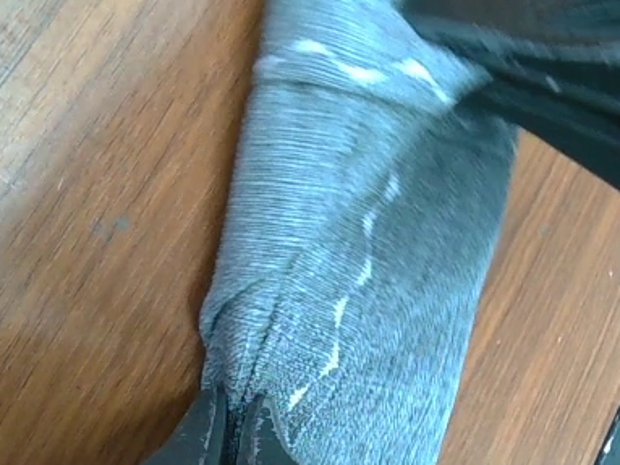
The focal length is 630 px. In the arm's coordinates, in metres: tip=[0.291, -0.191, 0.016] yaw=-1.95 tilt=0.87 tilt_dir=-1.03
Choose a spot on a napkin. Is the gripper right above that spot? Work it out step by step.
Napkin: pixel (382, 250)
Spot straight below the gripper: (218, 398)
Error right in the image ≈ 0.035 m
Error up in the image ≈ 0.037 m
Image right, in the arm's axes = (cos(yaw), sin(yaw)) = (cos(-1.95), sin(-1.95)) = (-0.370, -0.929)
Image up, in the arm's axes = (-sin(yaw), cos(yaw)) = (0.929, -0.370)
Move = error right × image right + error up × image up = 0.035 × (-0.370, -0.929) + 0.037 × (0.929, -0.370) = (0.021, -0.046) m
New position = tip + move = (0.291, -0.191) + (0.021, -0.046) = (0.312, -0.237) m
Length of the move = √(0.021² + (-0.046)²) = 0.051 m
Lined up (within 0.02 m)? 0.051 ≥ 0.02, so no
